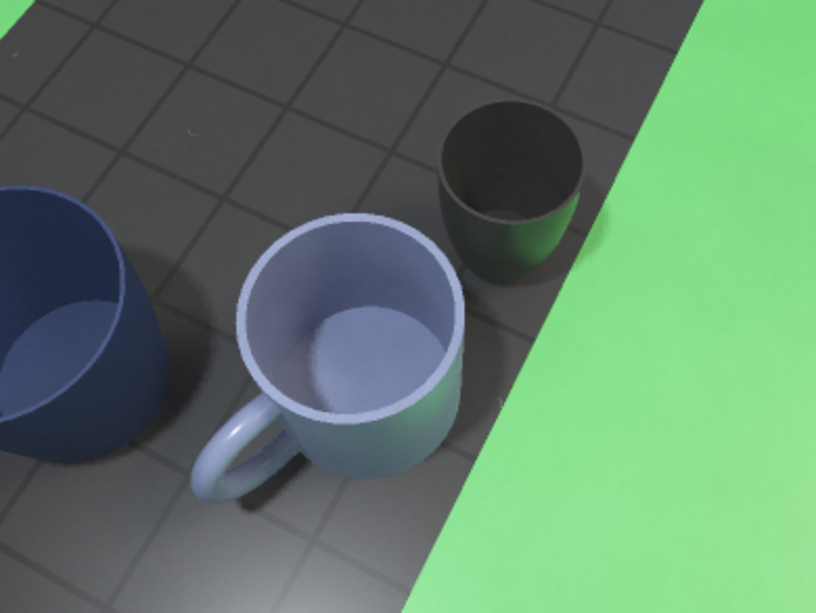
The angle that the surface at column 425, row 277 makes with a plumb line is 0 degrees.
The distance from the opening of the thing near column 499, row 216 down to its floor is 64 mm.
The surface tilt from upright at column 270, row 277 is 1 degree.
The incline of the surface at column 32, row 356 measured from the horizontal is 0 degrees.
